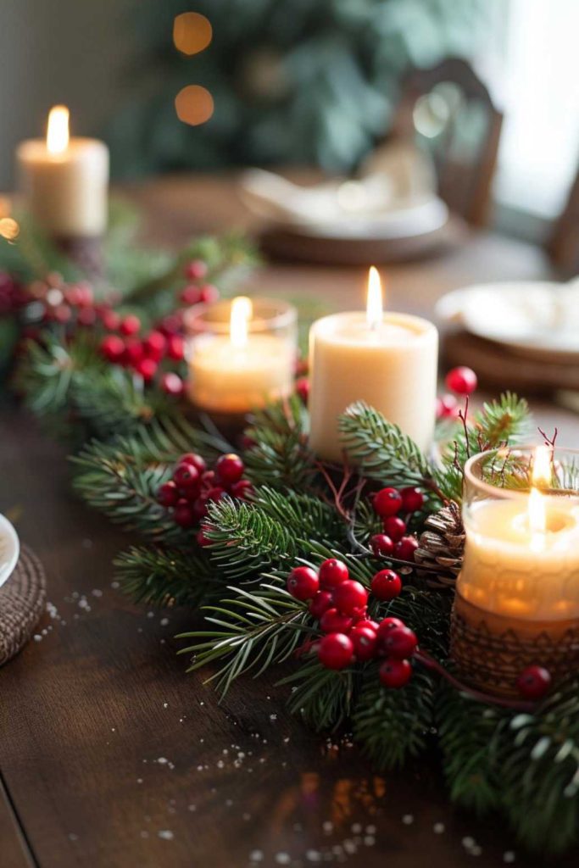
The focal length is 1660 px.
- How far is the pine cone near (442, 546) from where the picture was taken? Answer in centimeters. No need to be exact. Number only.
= 87
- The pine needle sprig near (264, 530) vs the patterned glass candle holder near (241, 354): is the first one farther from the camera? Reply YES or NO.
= NO
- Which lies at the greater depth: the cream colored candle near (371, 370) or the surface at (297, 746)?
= cream colored candle near (371, 370)
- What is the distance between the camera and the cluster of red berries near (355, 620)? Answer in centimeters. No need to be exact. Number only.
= 83
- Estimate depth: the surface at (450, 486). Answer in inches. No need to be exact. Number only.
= 36
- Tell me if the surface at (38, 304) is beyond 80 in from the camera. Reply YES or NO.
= NO
